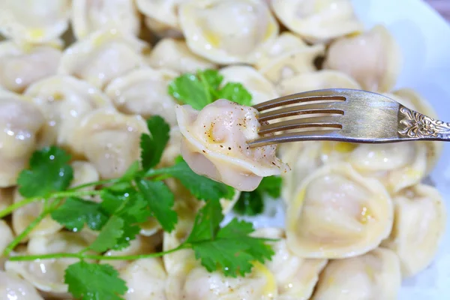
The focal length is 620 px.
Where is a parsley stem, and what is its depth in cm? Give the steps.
Pixel: (93, 257)
Opposite edges: (9, 259), (186, 248)
Size in pixels = √((186 − 9)² + (259 − 248)²) = 177 px
True size ≈ 6.5 cm
Distance = focal length × true size ÷ size in pixels = 620 × 6.5 ÷ 177 = 22.8 cm
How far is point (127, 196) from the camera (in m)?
0.242
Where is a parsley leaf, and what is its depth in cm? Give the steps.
Pixel: (226, 243)
Opposite edges: (194, 224), (263, 262)
Size in pixels = √((263 − 194)² + (262 − 224)²) = 79 px
True size ≈ 3.0 cm
Distance = focal length × true size ÷ size in pixels = 620 × 3.0 ÷ 79 = 23.5 cm
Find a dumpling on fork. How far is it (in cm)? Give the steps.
Pixel: (226, 144)
Opposite edges: (175, 108), (277, 174)
Size in pixels = √((277 − 175)² + (174 − 108)²) = 121 px
True size ≈ 4.0 cm
Distance = focal length × true size ÷ size in pixels = 620 × 4.0 ÷ 121 = 20.5 cm
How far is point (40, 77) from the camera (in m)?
0.295
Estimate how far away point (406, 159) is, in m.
0.256
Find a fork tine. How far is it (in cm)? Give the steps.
Pixel: (301, 99)
Opposite edges: (253, 106), (343, 96)
Size in pixels = √((343 − 253)² + (106 − 96)²) = 91 px
True size ≈ 3.1 cm
Distance = focal length × true size ÷ size in pixels = 620 × 3.1 ÷ 91 = 21.1 cm
